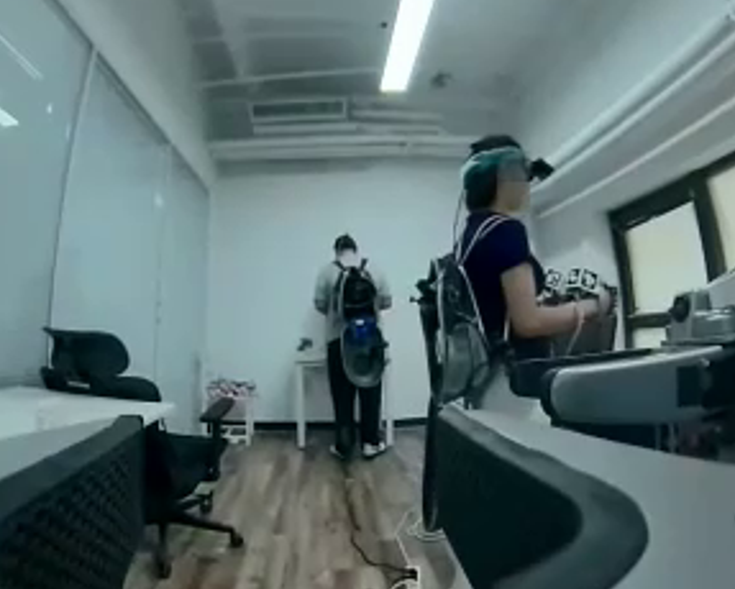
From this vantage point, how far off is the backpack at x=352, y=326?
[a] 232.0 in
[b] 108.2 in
b
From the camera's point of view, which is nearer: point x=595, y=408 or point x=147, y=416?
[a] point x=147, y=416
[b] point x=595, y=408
b
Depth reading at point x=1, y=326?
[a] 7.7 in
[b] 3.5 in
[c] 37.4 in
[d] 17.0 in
c
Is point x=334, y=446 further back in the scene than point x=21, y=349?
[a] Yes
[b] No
a
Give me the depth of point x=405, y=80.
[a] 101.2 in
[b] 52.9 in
a
